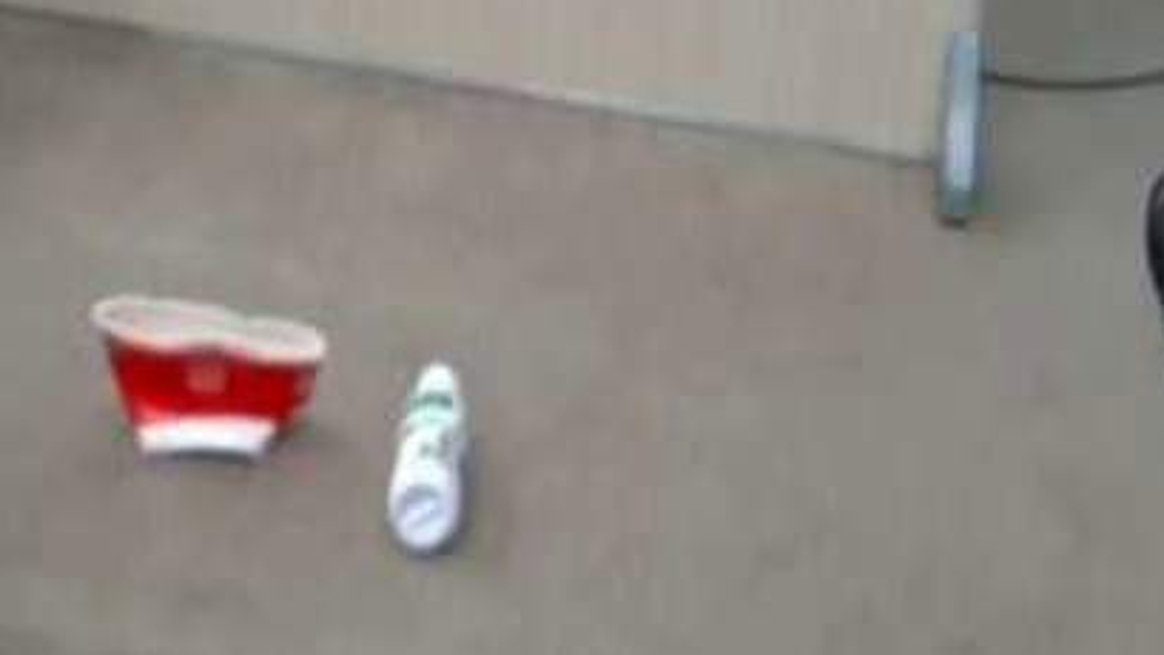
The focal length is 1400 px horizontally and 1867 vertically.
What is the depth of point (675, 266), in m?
1.256
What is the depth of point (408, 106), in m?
1.524
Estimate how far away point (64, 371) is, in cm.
105.8
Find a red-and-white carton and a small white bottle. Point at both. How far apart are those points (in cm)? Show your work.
Red-and-white carton: pixel (212, 377), depth ≈ 97.1 cm
Small white bottle: pixel (428, 459), depth ≈ 91.3 cm
Gap in the image plane ≈ 15.6 cm
Depth gap = 97.1 - 91.3 = 5.8 cm
Straight-line distance = sqrt(gap in the image plane^2 + depth gap^2) = sqrt(15.6^2 + 5.8^2) = 16.6 cm
